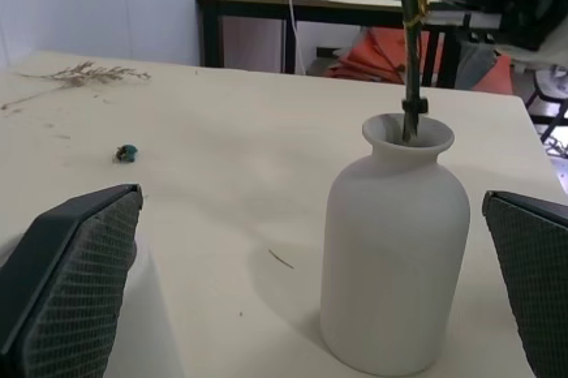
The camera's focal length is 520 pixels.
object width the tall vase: 6.9 centimetres
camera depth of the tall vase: 24.1 centimetres
